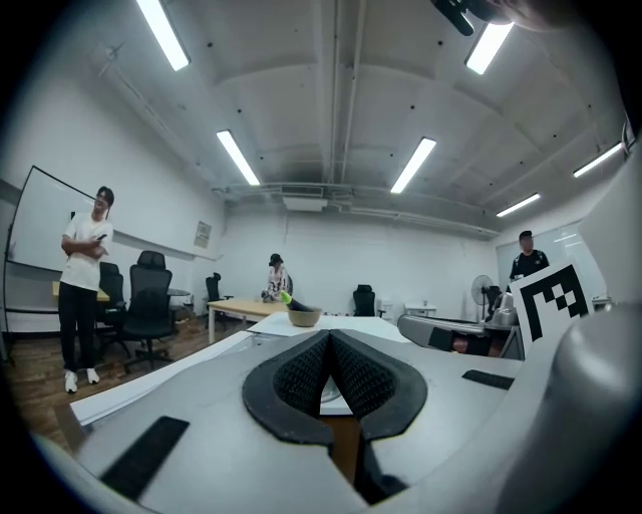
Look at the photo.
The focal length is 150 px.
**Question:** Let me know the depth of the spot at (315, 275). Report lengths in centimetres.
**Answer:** 346 centimeters

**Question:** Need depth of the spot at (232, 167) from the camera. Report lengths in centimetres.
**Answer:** 276 centimeters

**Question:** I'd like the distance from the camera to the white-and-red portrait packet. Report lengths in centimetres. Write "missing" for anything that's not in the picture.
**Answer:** missing

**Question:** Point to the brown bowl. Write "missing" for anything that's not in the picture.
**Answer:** (304, 317)

